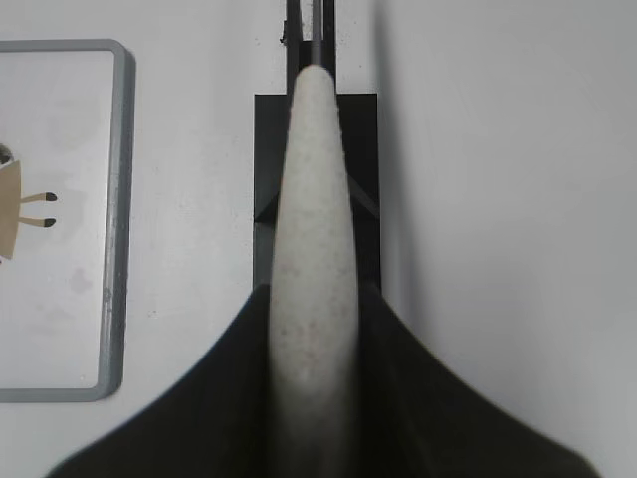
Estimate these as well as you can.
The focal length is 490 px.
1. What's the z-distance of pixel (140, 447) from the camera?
0.061m.
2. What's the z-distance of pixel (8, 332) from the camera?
0.292m.
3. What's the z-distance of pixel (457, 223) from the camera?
0.307m.
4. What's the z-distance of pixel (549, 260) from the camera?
0.304m.
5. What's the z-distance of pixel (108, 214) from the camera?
0.301m.
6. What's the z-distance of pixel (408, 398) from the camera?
0.072m.
